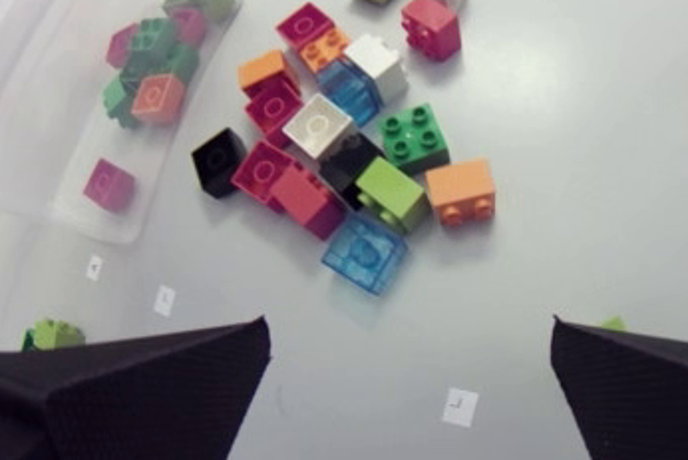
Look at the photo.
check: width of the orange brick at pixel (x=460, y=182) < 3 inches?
Yes.

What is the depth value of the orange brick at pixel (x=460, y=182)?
It's 8.6 inches away.

